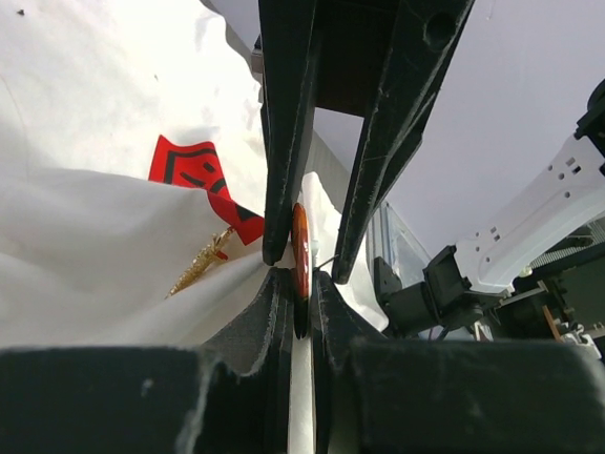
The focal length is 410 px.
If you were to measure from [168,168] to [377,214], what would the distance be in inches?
18.98

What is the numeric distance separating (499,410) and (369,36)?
11.9cm

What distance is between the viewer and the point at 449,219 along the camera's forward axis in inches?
32.86

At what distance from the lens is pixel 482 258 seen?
0.460m

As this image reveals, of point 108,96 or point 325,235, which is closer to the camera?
point 108,96

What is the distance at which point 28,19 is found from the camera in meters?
0.301

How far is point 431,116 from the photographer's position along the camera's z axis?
0.709m

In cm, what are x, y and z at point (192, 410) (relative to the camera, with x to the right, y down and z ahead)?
(-0.8, 1.4, 3.1)

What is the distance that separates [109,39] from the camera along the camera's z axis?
0.362m

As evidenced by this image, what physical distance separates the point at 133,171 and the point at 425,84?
0.836 ft

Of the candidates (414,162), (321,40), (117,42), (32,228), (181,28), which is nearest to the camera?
(321,40)

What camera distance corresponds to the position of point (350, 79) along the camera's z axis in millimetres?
138

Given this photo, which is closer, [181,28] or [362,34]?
[362,34]

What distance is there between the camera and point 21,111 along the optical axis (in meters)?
0.261

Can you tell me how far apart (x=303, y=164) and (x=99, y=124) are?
0.230 m

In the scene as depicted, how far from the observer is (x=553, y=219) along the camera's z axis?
38.9 centimetres

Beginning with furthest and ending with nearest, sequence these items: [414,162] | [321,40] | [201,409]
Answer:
[414,162] > [321,40] > [201,409]

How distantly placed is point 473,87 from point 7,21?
61.9cm

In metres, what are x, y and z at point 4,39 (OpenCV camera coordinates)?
(-0.199, -0.126, 0.277)

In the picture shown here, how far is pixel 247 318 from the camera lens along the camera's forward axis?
9.6 centimetres

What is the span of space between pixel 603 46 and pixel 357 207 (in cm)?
67.4

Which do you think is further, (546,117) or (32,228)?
(546,117)

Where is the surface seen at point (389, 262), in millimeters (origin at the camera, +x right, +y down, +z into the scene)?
(145, 59, 687)
